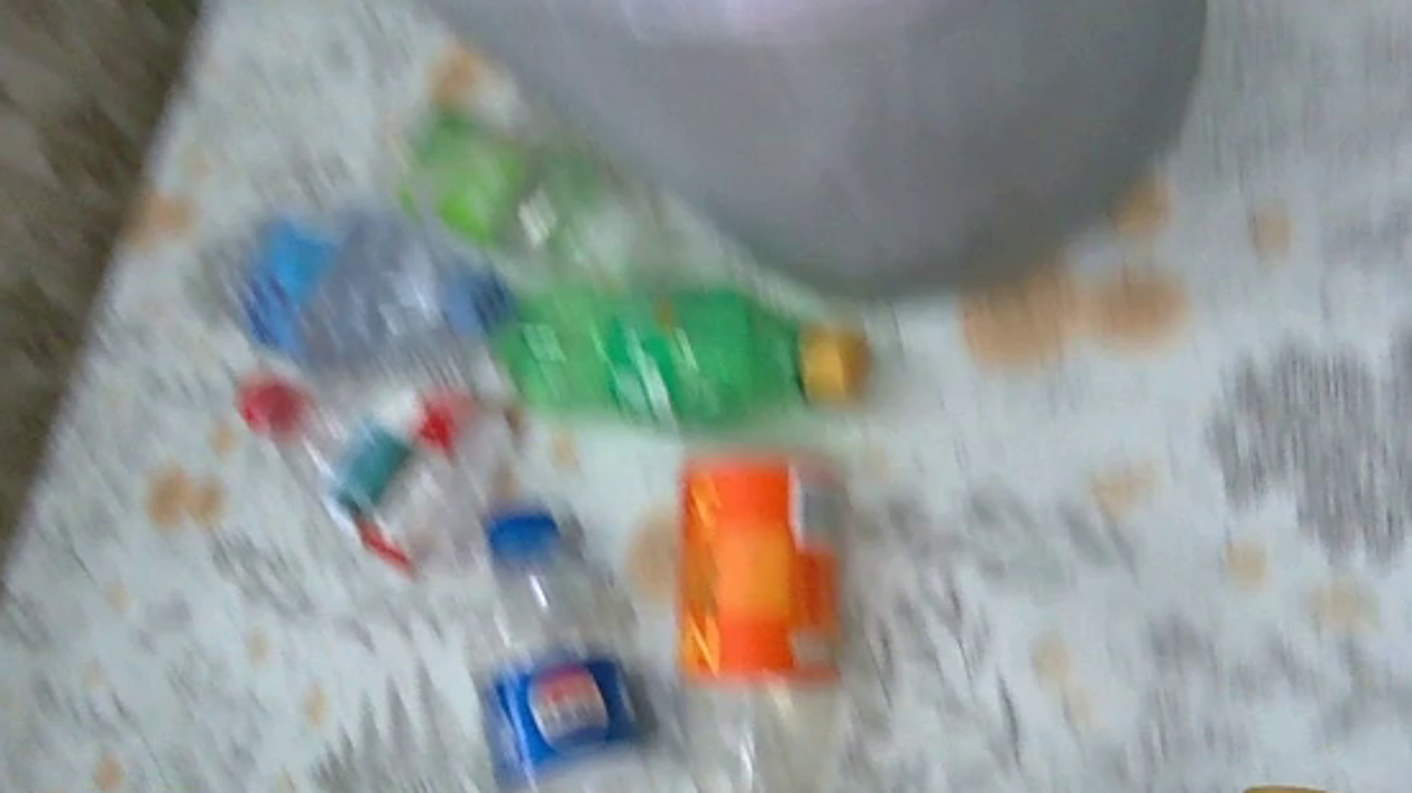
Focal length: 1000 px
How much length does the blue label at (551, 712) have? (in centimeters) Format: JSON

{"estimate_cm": 5.6}

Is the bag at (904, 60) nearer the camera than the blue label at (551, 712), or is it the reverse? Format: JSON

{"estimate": "bag"}

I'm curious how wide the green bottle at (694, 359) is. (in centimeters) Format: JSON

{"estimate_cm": 5.3}

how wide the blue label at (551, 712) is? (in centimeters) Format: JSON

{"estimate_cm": 3.7}

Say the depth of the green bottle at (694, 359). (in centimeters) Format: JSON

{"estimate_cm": 37.8}

